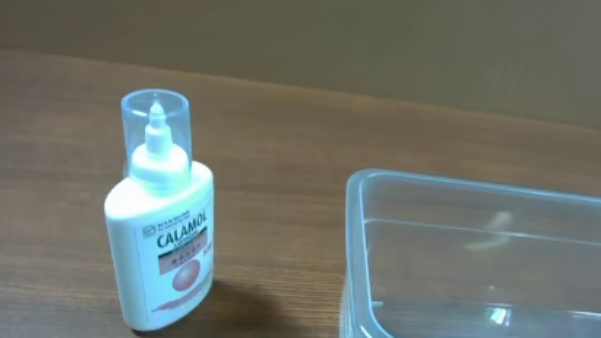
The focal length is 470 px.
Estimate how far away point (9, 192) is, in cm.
35.6
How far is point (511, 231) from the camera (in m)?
0.281
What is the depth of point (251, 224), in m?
0.373
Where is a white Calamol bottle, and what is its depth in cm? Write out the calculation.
Position in the image: (160, 202)
Edge pixels: (105, 211), (212, 211)
Span in pixels = 212 − 105 = 107 px
Real span ≈ 5.5 cm
Depth = focal length × real span ÷ span in pixels = 470 × 5.5 ÷ 107 = 24.2 cm
